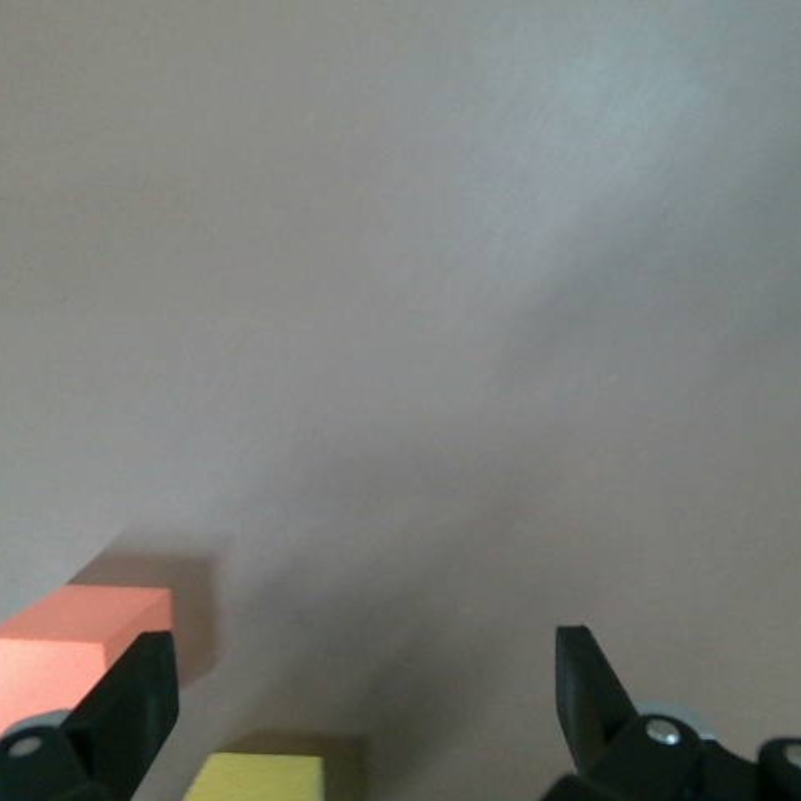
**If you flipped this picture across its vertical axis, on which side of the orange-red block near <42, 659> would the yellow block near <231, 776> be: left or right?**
Left

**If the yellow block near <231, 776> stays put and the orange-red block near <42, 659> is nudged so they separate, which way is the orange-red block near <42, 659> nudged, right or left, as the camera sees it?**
Left

